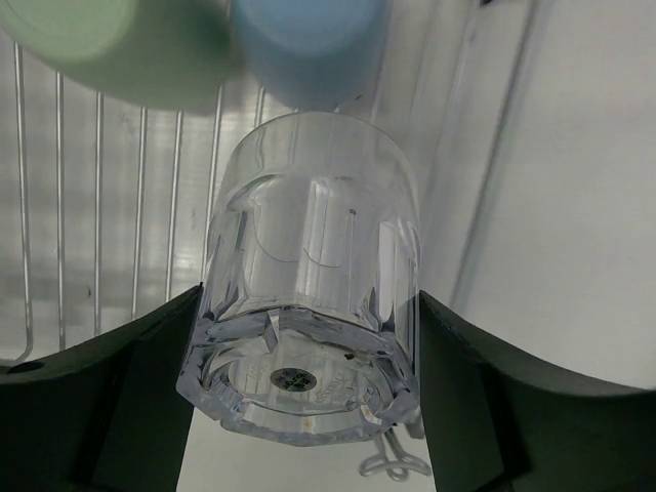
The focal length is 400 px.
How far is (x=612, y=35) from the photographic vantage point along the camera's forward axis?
0.28m

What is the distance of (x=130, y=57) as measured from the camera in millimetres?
164

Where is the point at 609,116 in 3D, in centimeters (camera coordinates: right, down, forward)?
(21.5, -10.0, 30.1)

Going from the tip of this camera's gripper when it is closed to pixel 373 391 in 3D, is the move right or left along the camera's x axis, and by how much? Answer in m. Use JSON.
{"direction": "right", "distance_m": 0.019}

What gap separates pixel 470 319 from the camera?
345 millimetres

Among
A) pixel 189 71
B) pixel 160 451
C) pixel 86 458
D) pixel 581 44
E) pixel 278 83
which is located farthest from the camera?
pixel 581 44

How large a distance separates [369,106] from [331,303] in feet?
0.73

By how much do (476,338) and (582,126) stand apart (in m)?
0.28

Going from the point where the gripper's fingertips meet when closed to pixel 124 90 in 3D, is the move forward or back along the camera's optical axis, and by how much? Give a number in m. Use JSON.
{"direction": "forward", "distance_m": 0.041}

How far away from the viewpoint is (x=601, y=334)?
1.168 feet

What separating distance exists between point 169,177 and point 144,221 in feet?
0.13

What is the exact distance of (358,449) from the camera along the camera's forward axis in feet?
1.24

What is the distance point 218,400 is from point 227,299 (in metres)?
0.03

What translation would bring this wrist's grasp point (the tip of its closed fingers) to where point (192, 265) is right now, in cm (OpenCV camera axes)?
(-10.1, -0.4, 16.9)

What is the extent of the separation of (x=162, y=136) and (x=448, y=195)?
21.9 cm

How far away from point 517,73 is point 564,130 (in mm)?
58

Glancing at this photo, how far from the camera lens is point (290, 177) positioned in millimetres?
111

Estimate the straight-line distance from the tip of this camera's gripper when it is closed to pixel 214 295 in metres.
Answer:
0.05

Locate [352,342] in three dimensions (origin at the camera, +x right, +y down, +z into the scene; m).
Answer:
(0.007, 0.025, 0.105)

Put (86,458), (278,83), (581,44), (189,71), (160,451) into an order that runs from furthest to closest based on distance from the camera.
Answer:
(581,44), (189,71), (278,83), (160,451), (86,458)

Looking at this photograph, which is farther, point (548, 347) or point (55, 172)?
point (548, 347)

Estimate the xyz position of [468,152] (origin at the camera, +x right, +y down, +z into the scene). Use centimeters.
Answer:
(10.8, -7.3, 30.4)

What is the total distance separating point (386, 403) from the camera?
0.373 feet

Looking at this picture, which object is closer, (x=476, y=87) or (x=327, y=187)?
(x=327, y=187)

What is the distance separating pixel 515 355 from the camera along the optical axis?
0.09 m

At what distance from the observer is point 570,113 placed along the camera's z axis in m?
0.30
